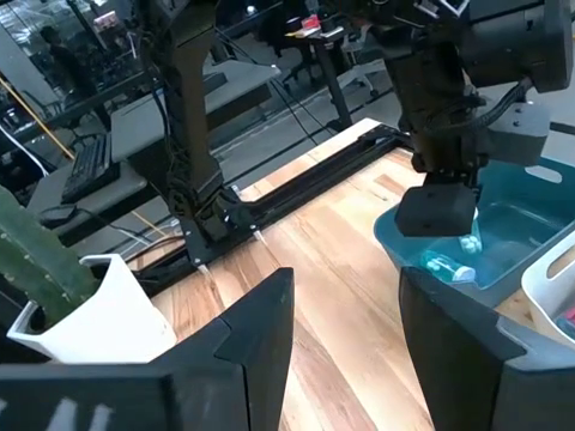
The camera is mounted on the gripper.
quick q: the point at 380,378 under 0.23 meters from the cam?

no

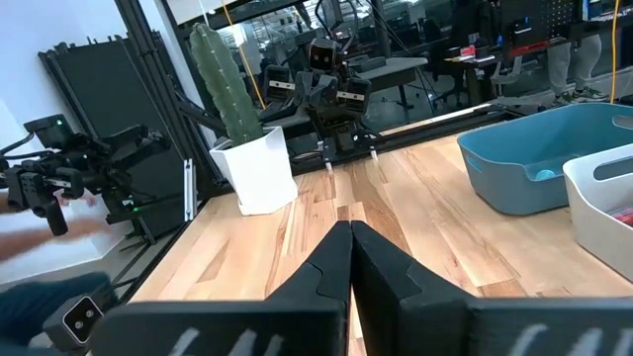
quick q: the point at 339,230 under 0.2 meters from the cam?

yes

